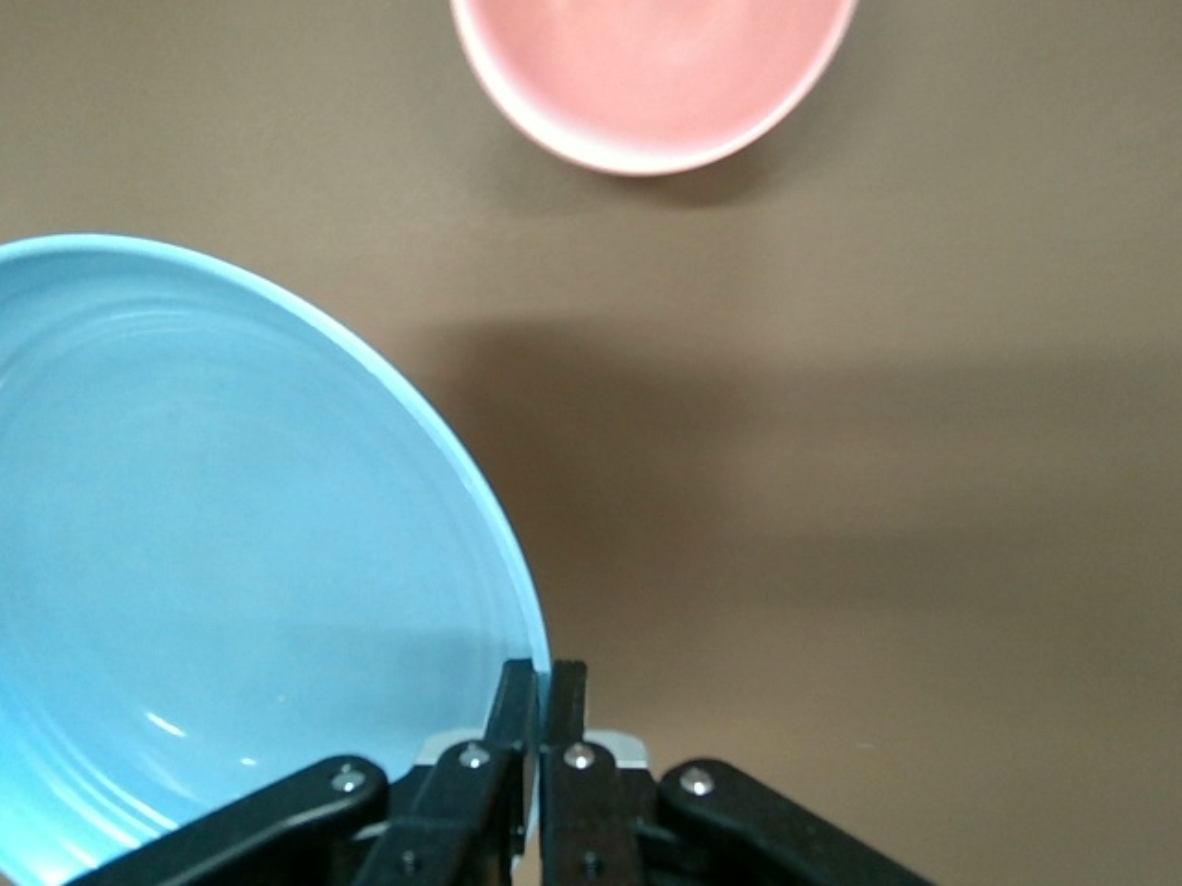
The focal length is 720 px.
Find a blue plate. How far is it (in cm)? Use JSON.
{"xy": [265, 576], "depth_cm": 17.8}
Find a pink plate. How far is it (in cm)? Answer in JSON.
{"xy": [630, 87], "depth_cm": 28.7}
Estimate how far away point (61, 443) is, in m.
0.169
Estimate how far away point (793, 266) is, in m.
0.301
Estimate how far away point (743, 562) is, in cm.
33.3
